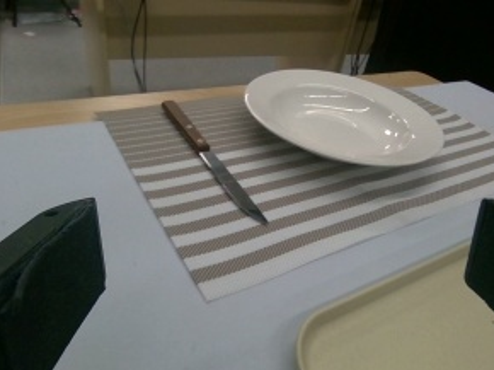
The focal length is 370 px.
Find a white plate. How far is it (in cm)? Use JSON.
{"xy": [339, 115], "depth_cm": 44.7}
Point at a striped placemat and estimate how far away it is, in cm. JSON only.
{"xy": [331, 203], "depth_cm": 32.2}
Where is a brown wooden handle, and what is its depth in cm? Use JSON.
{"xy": [181, 121], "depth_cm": 38.3}
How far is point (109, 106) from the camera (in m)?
0.45
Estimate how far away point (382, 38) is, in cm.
147.5
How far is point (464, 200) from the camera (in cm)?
35.8
